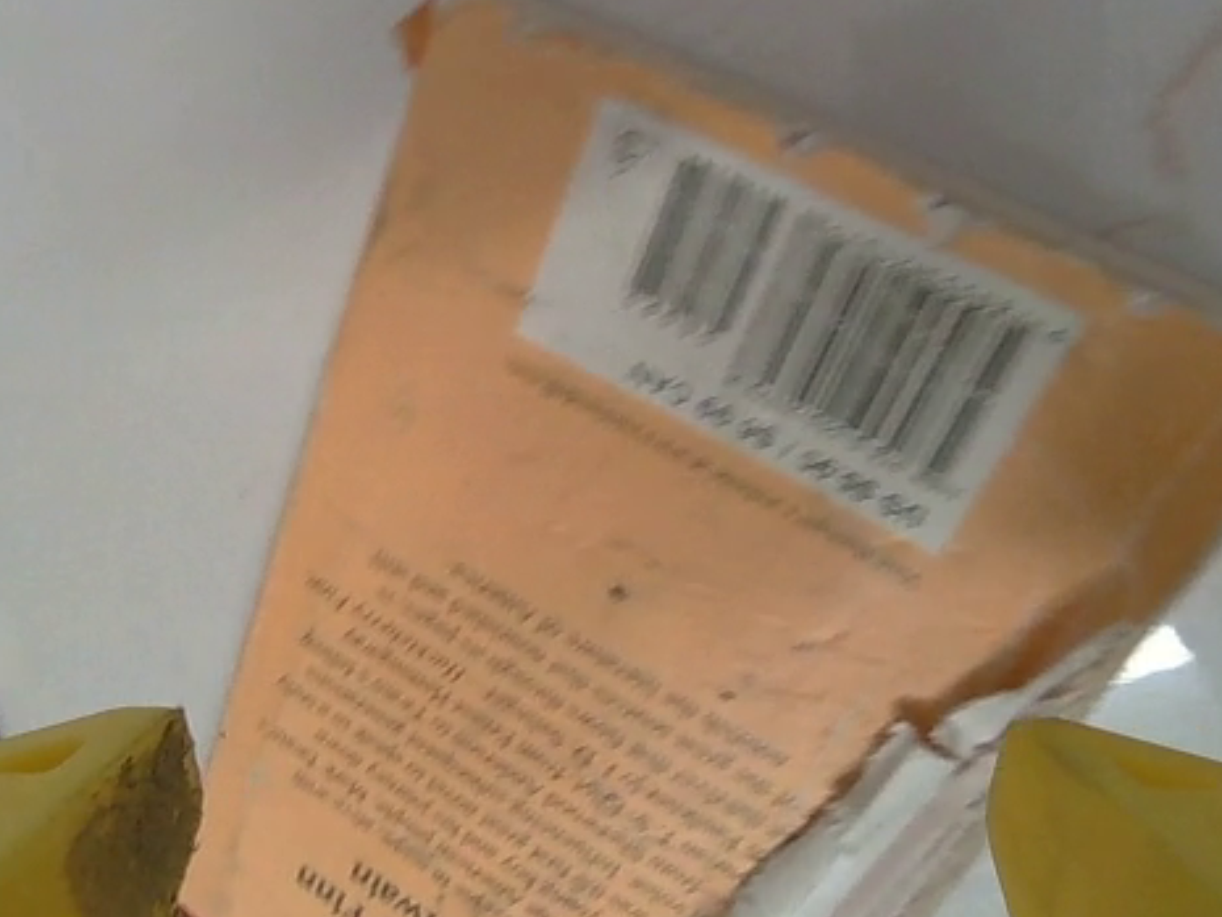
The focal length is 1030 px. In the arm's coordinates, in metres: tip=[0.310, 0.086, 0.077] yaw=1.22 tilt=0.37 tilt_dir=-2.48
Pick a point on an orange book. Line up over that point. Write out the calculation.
Orange book: at (771, 526)
Where the gripper would land: (691, 587)
Offset right in the picture ≈ 0.009 m
Offset up in the picture ≈ 0.010 m
Picture right, in the arm's axes = (cos(yaw), sin(yaw)) = (cos(1.22), sin(1.22)) = (0.344, 0.939)
Picture up, in the arm's axes = (-sin(yaw), cos(yaw)) = (-0.939, 0.344)
Move = offset right · picture right + offset up · picture up = 0.009 · (0.344, 0.939) + 0.010 · (-0.939, 0.344) = (-0.006, 0.012) m
New position = tip + move = (0.310, 0.086) + (-0.006, 0.012) = (0.304, 0.098) m
Distance to move = √((-0.006)² + 0.012²) = 0.013 m
Lined up before the move (within 0.02 m)? 0.013 < 0.02, so yes
